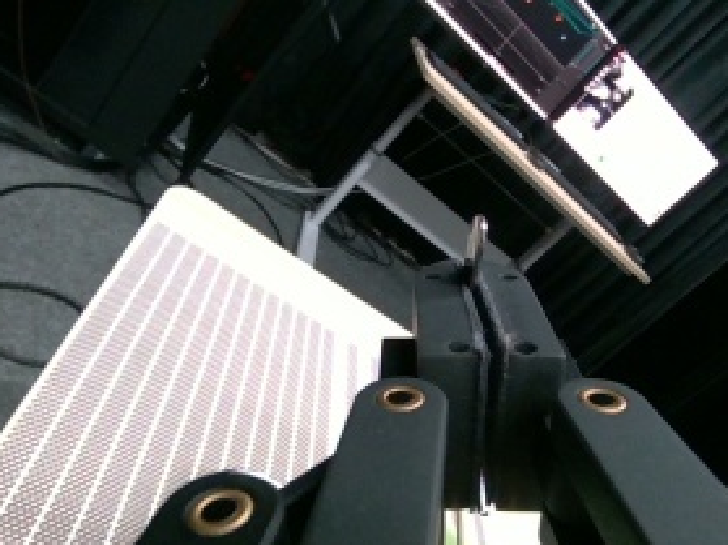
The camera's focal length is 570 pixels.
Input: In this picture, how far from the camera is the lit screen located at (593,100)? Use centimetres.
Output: Estimated at 189.6 cm.
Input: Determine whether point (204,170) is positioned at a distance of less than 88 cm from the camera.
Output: No
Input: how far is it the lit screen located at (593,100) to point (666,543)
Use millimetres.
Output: Straight line: 2099 mm.
